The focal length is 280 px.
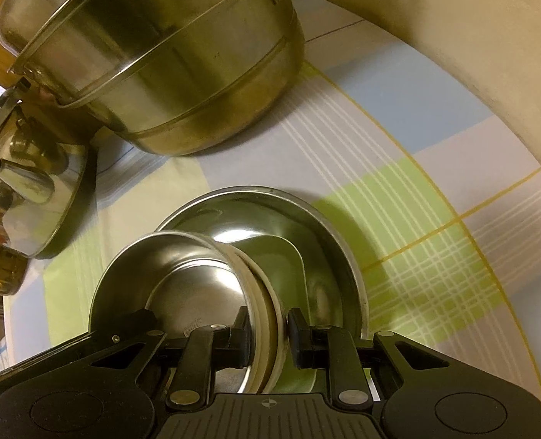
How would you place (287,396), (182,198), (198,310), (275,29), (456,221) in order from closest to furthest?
(287,396)
(198,310)
(456,221)
(275,29)
(182,198)

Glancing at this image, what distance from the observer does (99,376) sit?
54 mm

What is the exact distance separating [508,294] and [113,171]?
1.596 feet

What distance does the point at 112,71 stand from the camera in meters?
0.18

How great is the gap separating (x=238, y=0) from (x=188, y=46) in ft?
0.18

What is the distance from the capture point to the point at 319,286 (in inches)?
7.81

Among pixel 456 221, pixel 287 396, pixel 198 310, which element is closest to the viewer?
pixel 287 396

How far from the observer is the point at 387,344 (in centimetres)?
7.8

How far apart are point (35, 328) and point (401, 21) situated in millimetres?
710

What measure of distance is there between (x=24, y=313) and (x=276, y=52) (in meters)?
0.57

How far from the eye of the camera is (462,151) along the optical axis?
0.707 feet

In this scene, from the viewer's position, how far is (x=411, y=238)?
20.8 centimetres

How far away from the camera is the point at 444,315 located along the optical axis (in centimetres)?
17.7

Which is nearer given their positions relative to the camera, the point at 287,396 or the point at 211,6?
the point at 287,396

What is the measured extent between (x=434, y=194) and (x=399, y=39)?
224 millimetres

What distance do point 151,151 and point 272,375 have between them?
10.77 inches

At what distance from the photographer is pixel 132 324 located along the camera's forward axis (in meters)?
0.15

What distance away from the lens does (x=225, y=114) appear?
0.26m

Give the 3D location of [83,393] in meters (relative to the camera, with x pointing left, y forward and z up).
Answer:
(0.043, 0.046, -0.039)

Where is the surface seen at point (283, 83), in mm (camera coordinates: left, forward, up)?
(-14, 268, 139)

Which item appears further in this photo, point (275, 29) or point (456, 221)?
point (275, 29)

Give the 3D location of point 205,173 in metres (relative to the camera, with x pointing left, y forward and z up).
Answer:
(0.071, 0.306, 0.051)

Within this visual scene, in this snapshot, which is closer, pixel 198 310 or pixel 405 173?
pixel 198 310
